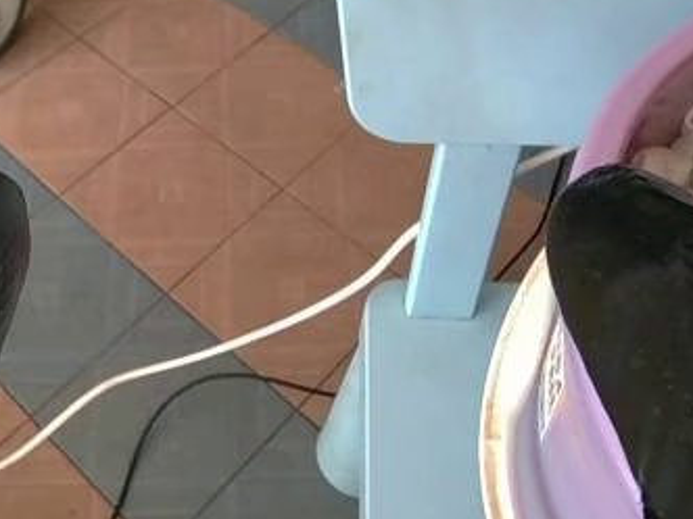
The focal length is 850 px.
Measured from the camera, the closer of point column 575, row 88 and point column 270, row 76 is point column 575, row 88.
distance from point column 155, row 174 to point column 372, row 224 is roughly 26.9 cm
Point column 431, row 211 sits 52.1 cm from the camera.
Seen from the camera, of point column 272, row 144 and point column 460, row 232 the further one is point column 272, row 144.
Going straight from point column 431, row 211 to point column 460, row 232 covers 2.6 cm.
